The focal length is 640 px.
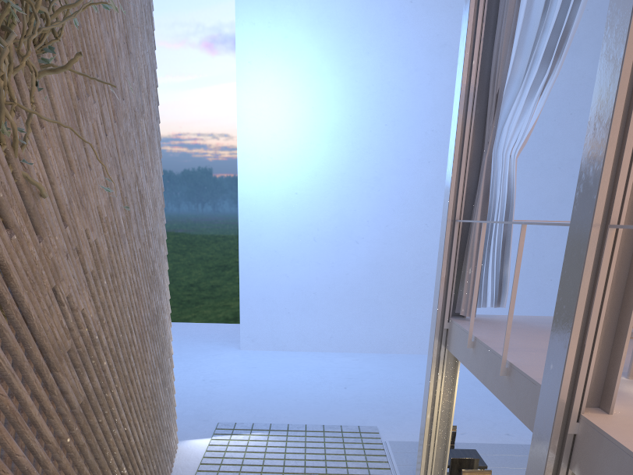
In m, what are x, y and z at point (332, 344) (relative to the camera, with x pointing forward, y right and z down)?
(9.90, 0.25, 1.52)

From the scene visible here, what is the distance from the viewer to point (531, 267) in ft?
32.5

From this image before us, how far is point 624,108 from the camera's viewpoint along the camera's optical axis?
1778 mm

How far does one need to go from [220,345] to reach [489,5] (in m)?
7.43

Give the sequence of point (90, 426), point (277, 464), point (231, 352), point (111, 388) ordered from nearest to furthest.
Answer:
point (90, 426), point (111, 388), point (277, 464), point (231, 352)

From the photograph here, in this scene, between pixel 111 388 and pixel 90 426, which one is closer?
pixel 90 426

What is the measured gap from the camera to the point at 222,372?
329 inches

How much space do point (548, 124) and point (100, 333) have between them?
844cm

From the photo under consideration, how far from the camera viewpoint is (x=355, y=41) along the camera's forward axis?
9.80 m

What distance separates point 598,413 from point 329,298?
813 centimetres

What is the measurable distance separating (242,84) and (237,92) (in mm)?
108

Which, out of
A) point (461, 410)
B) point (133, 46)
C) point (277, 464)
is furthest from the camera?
point (461, 410)

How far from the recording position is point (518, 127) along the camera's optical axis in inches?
143

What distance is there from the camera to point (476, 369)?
2.94m

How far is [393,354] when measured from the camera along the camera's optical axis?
9.86 m

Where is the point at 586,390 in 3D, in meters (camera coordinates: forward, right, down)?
(1.77, 0.75, 0.40)

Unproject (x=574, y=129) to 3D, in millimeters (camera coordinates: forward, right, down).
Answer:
(9853, 3416, -1289)

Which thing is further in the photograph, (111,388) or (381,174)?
(381,174)

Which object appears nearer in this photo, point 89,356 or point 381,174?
point 89,356

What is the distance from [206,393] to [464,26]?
483 cm

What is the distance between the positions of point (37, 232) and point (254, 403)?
5285 millimetres

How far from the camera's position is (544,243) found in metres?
9.88

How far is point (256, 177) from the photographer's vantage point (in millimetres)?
9827
